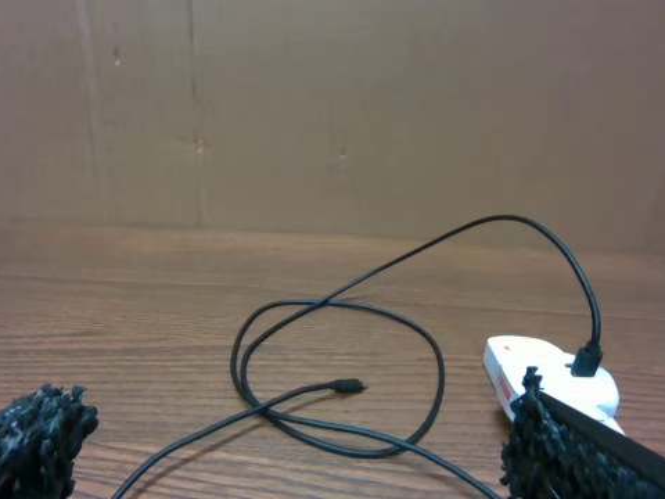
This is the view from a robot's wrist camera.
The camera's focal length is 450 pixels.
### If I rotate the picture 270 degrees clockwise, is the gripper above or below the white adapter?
below

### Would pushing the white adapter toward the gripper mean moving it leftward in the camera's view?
yes

